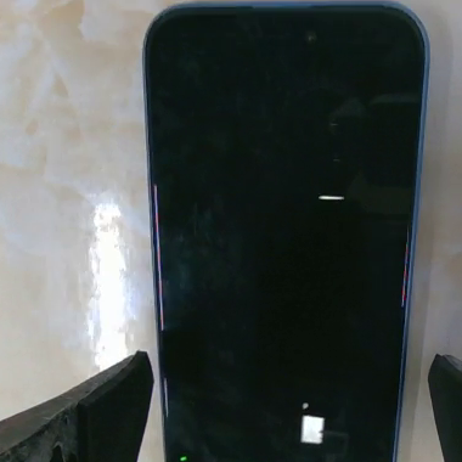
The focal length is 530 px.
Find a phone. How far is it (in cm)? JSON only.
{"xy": [287, 83], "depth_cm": 12.8}
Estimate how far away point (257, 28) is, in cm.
12.6
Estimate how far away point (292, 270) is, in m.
0.141
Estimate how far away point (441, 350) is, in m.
0.150
